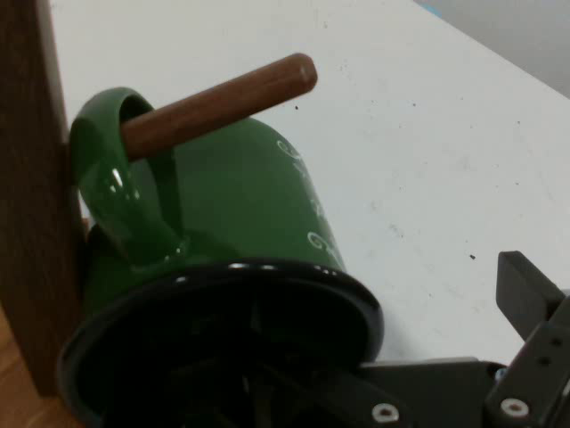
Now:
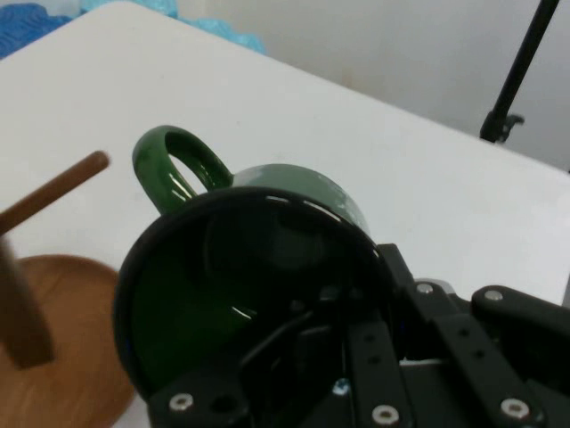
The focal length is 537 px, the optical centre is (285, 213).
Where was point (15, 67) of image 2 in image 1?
out of view
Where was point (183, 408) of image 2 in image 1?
on the gripper
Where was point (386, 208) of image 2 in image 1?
out of view
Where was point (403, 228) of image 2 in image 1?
out of view
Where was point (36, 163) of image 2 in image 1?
[147, 89]
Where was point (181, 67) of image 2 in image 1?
[346, 15]
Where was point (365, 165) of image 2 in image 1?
out of view
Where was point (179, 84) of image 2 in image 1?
[341, 34]
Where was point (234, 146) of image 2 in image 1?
[401, 127]
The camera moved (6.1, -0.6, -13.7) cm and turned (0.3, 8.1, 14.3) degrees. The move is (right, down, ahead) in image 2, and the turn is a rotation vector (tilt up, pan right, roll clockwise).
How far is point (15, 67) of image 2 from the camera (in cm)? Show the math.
Same point in image 1: out of view, so can't triangulate
Estimated depth ≈ 59.2 cm
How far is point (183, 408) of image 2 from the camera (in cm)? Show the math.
Same point in image 1: it moves with the camera, so can't triangulate
Estimated depth ≈ 10.5 cm
